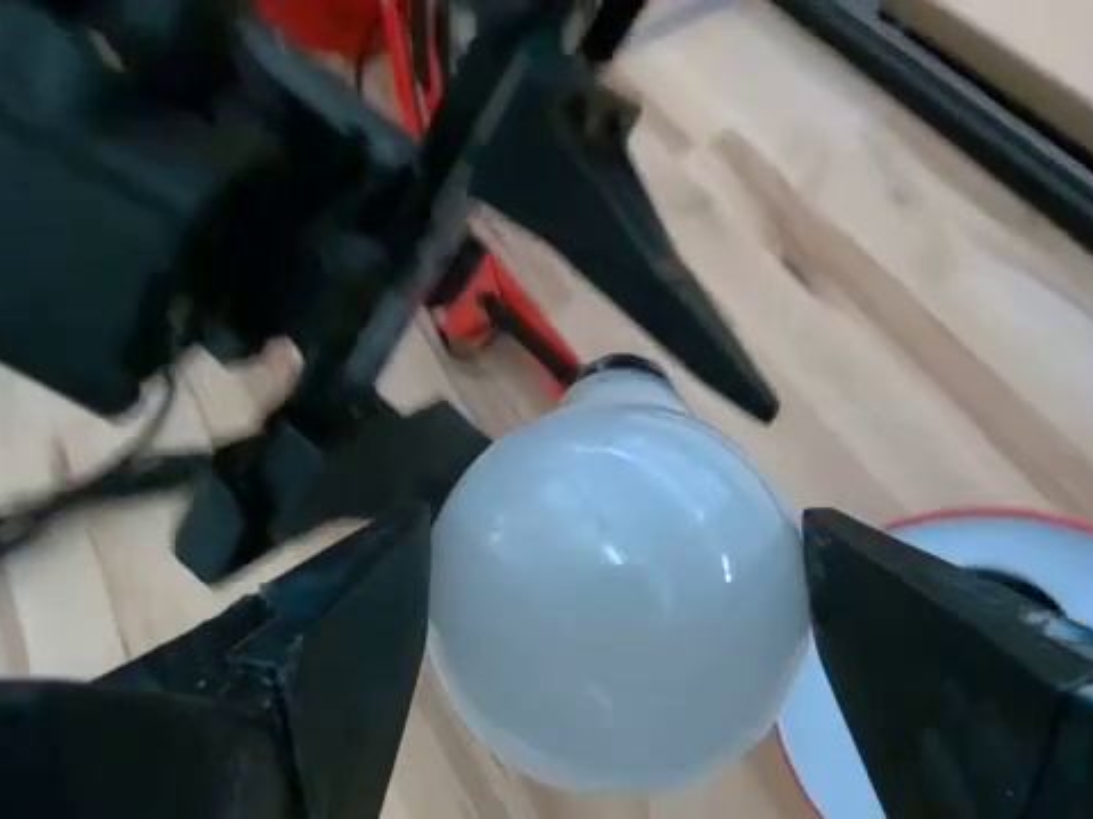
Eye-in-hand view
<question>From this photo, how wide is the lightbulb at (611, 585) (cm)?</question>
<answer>5.9 cm wide.</answer>
